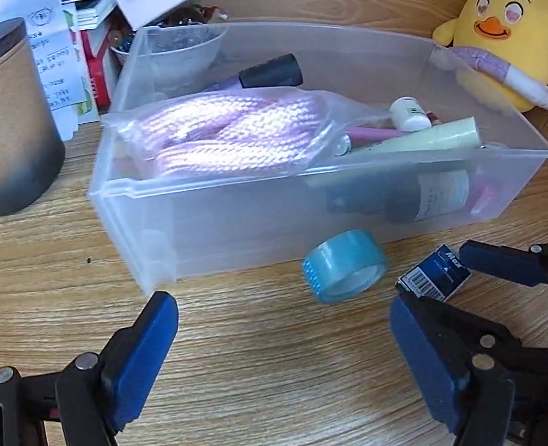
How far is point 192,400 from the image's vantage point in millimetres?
125

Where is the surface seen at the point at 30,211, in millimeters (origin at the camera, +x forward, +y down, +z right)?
(176, -6, -169)

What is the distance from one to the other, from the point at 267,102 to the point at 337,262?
76 millimetres

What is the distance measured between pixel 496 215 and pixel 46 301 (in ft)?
1.005

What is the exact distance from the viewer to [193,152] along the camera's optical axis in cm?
9.2

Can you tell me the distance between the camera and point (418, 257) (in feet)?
0.594

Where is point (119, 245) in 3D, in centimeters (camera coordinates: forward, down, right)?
(11.6, 0.9, -6.1)

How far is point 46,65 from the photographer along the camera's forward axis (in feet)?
0.585

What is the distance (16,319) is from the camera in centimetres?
13.2

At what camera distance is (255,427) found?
0.120 meters

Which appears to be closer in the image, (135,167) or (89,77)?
(135,167)

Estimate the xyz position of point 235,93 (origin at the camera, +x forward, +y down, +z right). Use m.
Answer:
(0.094, -0.040, -0.012)

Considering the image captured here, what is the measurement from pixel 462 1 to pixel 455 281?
391 mm

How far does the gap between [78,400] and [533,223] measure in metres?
0.306

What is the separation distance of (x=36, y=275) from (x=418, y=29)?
0.476m

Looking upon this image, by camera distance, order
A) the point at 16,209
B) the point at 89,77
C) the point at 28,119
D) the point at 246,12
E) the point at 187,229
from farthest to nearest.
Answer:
the point at 246,12
the point at 89,77
the point at 16,209
the point at 28,119
the point at 187,229

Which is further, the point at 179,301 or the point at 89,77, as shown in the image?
the point at 89,77

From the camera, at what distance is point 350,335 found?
0.491ft

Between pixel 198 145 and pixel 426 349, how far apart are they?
3.46 inches

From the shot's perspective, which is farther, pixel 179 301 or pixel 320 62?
pixel 320 62

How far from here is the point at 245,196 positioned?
0.115 meters

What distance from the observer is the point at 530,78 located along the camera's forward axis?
225 mm

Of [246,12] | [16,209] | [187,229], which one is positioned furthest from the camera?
[246,12]
